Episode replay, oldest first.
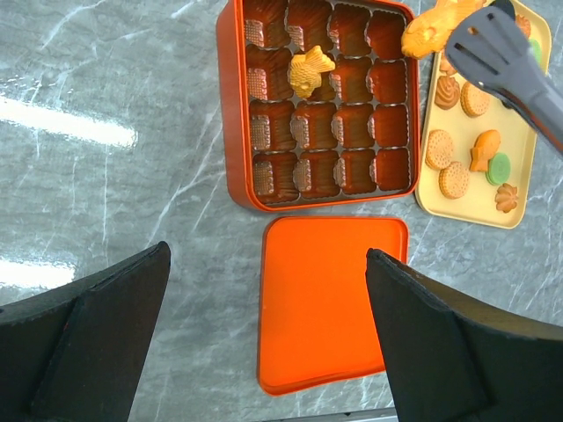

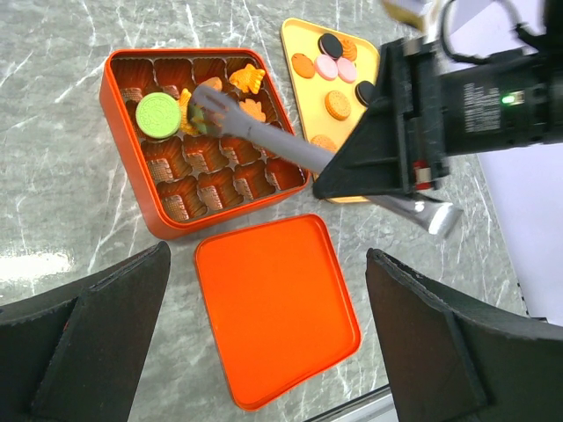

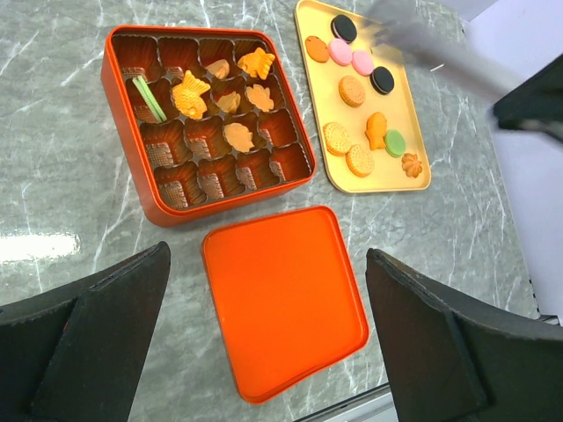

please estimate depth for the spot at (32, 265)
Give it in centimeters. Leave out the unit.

28.4

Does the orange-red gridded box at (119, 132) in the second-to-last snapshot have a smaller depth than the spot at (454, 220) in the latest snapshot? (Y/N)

Y

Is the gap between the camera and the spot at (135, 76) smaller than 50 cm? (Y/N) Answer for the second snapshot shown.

Y

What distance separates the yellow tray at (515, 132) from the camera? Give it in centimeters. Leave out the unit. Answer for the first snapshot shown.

49.7

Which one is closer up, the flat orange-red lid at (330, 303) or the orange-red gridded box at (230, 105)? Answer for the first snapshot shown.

orange-red gridded box

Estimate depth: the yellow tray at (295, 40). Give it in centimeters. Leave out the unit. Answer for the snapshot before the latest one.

54.4

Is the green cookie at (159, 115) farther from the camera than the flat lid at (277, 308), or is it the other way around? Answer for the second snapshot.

flat lid

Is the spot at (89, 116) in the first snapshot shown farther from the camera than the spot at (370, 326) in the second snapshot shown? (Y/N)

N

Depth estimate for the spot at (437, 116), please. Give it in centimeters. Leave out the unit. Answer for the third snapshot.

65.2

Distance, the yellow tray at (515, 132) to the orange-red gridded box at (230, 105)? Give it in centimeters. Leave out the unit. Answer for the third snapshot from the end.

43.8

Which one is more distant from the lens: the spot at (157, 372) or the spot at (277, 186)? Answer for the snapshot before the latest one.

spot at (277, 186)

